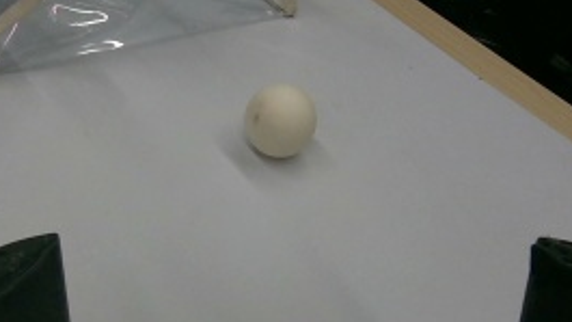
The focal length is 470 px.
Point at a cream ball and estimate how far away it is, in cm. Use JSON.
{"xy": [279, 119], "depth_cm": 24.2}
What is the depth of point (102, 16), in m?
0.327
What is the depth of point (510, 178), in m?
0.296
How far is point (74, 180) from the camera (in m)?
0.232
